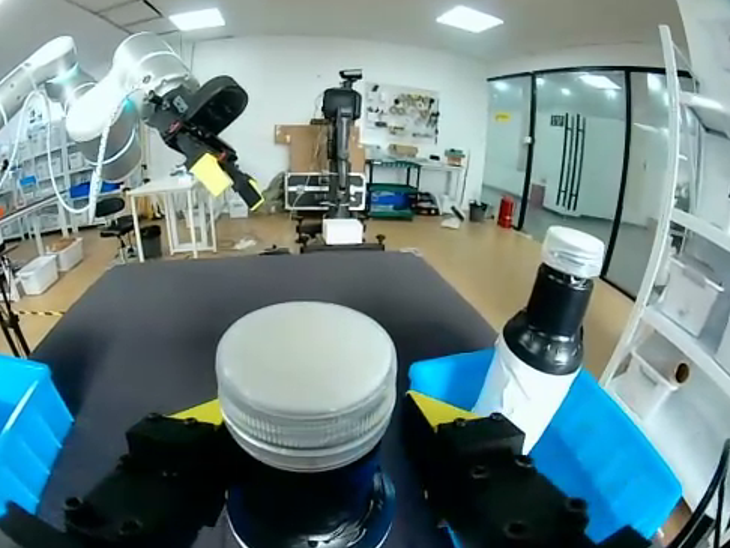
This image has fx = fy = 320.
Q1. Depth estimate for the bottle seen at (308, 383), please. Answer in feet.
A1. Around 0.2 ft.

Q2. depth of the point at (251, 66)
Answer in feet.
A2. Around 11.0 ft.

Q3. Which one is deeper in the image, the point at (268, 134) or the point at (454, 248)?
A3. The point at (268, 134).

Q4. Please tell me the depth of the point at (455, 225) as seen from the camera. Answer in feet.
A4. Around 12.8 ft.

Q5. Let me know the depth of the point at (410, 173). Answer in feet.
A5. Around 14.0 ft.

